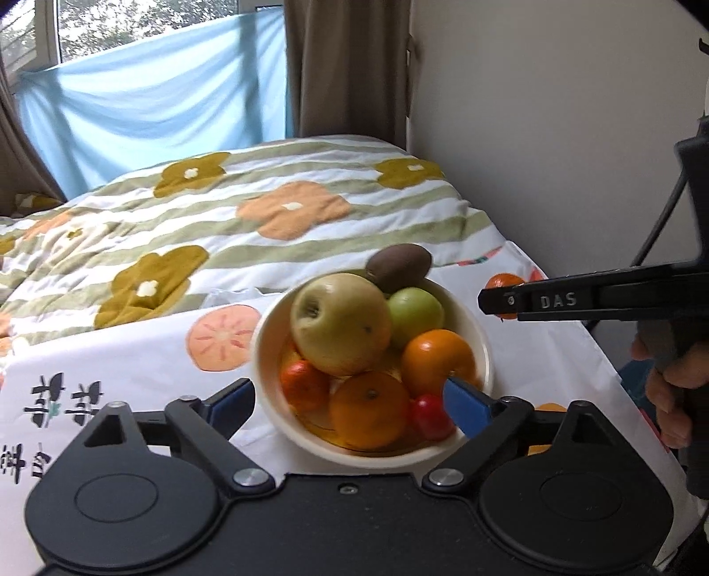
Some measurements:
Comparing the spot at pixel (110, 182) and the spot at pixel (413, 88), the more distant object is the spot at pixel (413, 88).
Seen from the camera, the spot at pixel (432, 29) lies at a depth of 88 centimeters.
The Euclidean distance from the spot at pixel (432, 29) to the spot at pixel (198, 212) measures 108 centimeters.
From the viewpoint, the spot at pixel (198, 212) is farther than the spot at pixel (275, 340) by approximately 52 centimeters.
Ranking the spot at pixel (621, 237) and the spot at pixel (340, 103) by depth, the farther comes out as the spot at pixel (340, 103).
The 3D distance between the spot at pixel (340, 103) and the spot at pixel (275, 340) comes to 131 centimeters.
